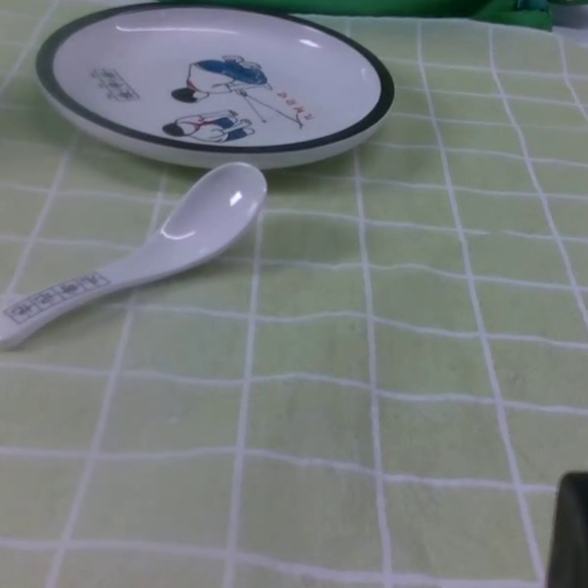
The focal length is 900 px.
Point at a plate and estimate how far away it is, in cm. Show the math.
Location: (207, 85)
Edges: (37, 69), (391, 105)
Size in the image = sqrt((391 - 37)^2 + (105 - 69)^2) = 356 px
Actual size ≈ 18.1 cm
Distance = focal length * actual size / size in the image = 900 * 18.1 / 356 = 45.8 cm
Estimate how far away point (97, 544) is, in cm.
26.6
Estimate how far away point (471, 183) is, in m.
0.47
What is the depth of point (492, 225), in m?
0.44
